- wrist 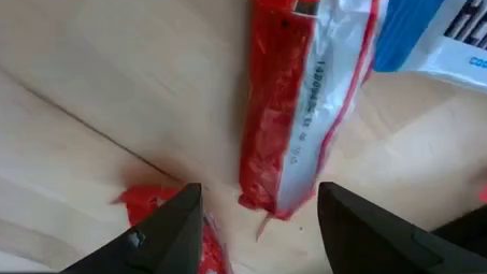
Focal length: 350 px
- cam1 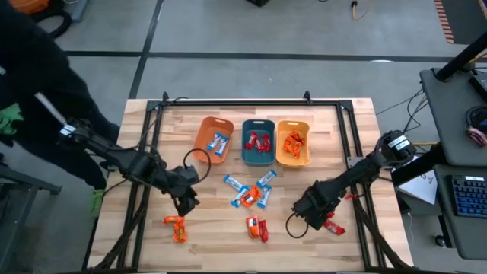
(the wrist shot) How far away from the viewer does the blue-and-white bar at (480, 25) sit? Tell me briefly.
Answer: 9.6 cm or so.
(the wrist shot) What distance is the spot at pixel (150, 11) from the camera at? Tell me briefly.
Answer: The spot at pixel (150, 11) sits about 9.1 cm away.
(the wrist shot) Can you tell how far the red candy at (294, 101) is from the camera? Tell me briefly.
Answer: That's 9.7 cm.
